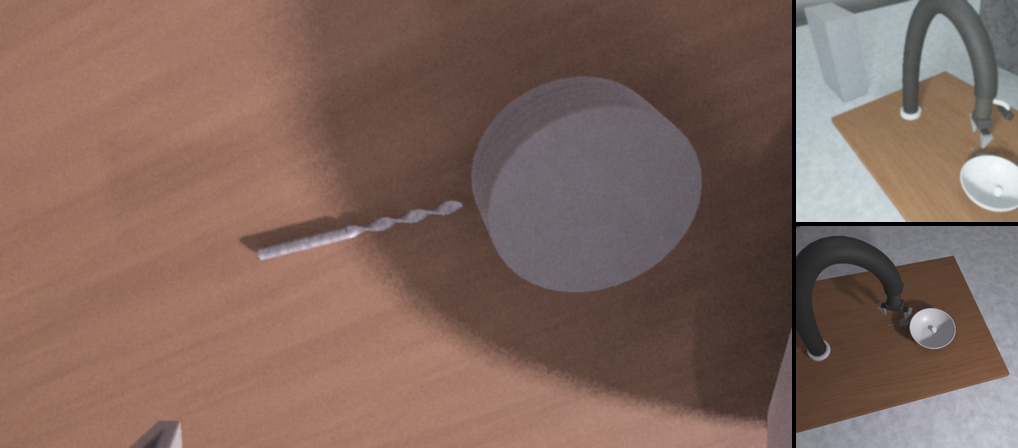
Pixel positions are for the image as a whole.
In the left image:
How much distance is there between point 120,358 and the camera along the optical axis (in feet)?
0.59

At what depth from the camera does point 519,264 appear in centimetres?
15.6

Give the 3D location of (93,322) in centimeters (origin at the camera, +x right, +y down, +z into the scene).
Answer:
(-7.6, 2.5, 17.5)

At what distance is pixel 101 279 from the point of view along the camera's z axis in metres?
0.17

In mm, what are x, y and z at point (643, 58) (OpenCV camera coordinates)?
(52, -35, 155)

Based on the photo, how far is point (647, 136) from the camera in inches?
5.66

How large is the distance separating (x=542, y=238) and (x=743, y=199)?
5.5cm

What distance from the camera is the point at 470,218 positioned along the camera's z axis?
0.560ft

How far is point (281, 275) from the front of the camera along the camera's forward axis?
173mm

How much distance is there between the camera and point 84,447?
0.20 m

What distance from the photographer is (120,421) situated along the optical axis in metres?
0.19

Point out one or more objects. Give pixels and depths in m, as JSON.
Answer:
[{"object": "cap", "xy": [584, 185], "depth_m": 0.148}]
